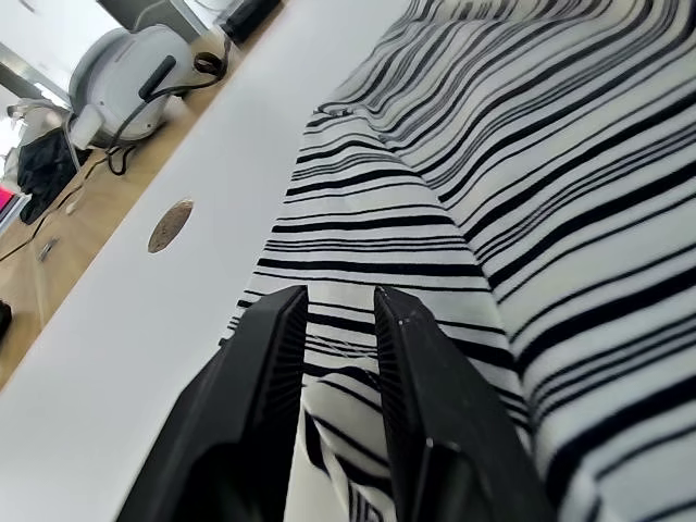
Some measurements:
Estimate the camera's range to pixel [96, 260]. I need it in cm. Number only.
35.8

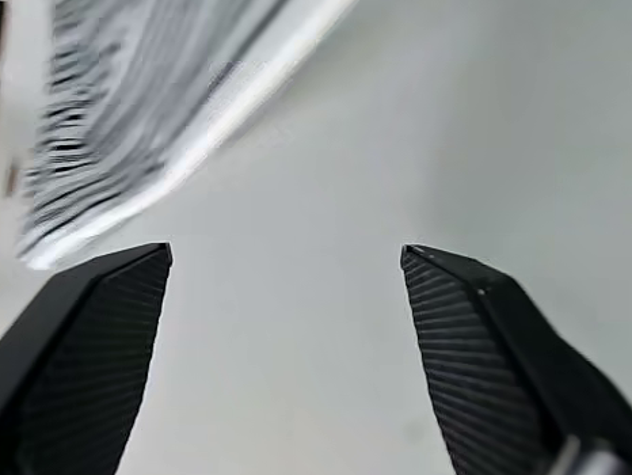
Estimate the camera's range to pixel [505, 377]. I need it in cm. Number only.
5.9

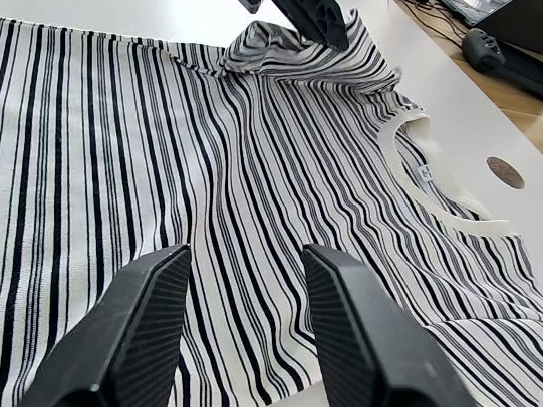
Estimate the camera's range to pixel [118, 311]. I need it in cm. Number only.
6.0

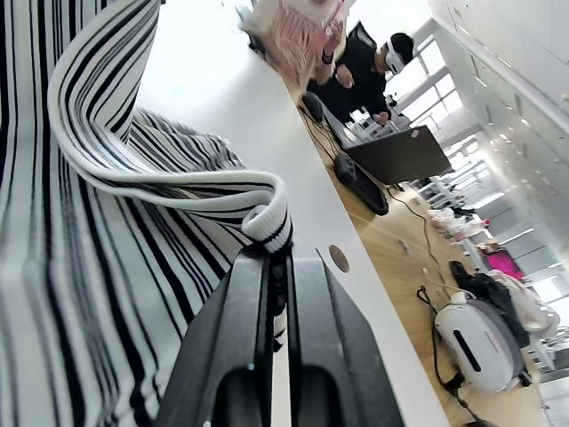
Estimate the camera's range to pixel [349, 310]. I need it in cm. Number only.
6.4

